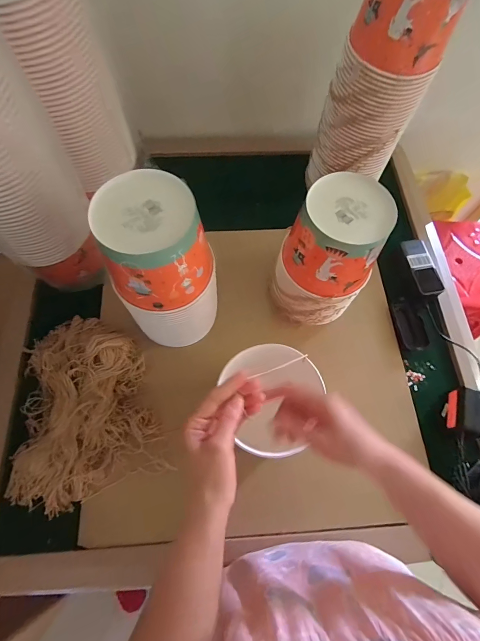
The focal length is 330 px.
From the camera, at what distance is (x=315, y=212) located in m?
0.47

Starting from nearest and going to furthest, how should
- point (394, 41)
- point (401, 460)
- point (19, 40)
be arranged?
1. point (401, 460)
2. point (19, 40)
3. point (394, 41)

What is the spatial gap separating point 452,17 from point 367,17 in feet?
0.38

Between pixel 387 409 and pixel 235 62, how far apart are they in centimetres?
84.2

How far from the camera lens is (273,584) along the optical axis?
1.157 feet

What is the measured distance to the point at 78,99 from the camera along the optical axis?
1.651 feet

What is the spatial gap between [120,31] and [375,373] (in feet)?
2.88

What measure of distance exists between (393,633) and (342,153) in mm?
727

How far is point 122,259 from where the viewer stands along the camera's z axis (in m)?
0.40

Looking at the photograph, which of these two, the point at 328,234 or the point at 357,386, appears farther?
the point at 357,386

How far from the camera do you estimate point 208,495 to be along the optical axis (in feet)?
0.94

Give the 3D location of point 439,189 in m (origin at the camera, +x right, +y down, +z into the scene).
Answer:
(0.683, -0.449, 1.138)

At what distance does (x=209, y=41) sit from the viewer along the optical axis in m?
0.76

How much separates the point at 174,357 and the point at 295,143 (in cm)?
62.5

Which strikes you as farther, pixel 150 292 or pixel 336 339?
pixel 336 339

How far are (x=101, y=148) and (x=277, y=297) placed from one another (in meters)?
0.41

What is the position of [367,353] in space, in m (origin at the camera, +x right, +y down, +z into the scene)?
(0.253, 0.065, 0.659)

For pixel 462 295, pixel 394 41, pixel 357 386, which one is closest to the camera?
pixel 394 41

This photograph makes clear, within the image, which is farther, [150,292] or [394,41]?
[394,41]

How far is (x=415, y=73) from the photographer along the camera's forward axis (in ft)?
1.76

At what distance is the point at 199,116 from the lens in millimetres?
833

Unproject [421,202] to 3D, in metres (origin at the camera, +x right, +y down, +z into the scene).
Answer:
(0.444, -0.289, 0.814)

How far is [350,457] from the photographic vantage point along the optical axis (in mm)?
329
